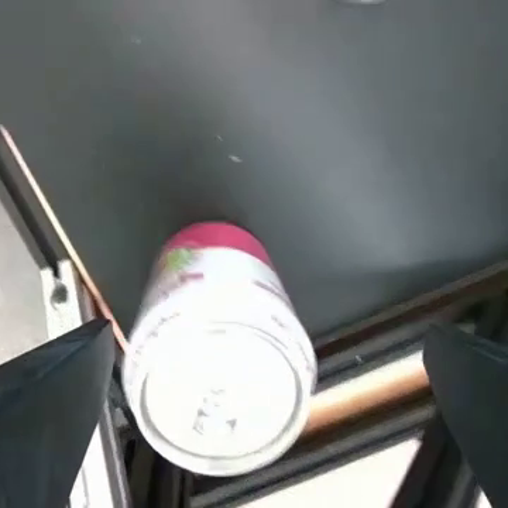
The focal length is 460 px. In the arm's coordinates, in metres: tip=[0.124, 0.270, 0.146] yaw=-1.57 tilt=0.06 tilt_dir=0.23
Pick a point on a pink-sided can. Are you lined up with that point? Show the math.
Pink-sided can: at (219, 352)
Spot straight below the gripper: (250, 209)
Gap right in the image: about -0.013 m
Gap up in the image: about -0.018 m
Image right, in the arm's axes = (cos(yaw), sin(yaw)) = (cos(-1.57), sin(-1.57)) = (0.001, -1.000)
Image up, in the arm's axes = (-sin(yaw), cos(yaw)) = (1.000, 0.001)
Move = gap right * image right + gap up * image up = -0.013 * (0.001, -1.000) + (-0.018) * (1.000, 0.001) = (-0.018, 0.013) m
Goal = tip + move = (0.124, 0.270) + (-0.018, 0.013) = (0.106, 0.283) m
Length of the move = sqrt((-0.018)^2 + 0.013^2) = 0.022 m
Lined up (within 0.02 m)? 0.022 >= 0.02, so no
